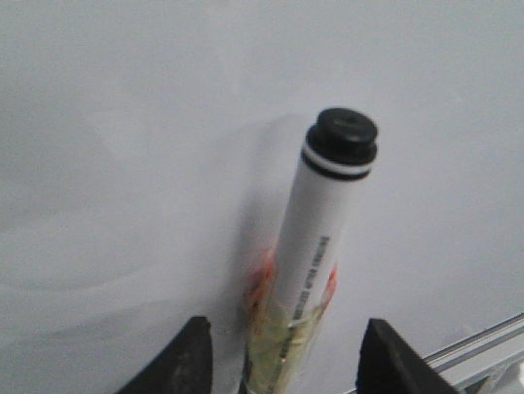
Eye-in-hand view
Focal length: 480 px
### How far would the fingers have to move in a straight line to touch the marker at (290, 295)?
16 mm

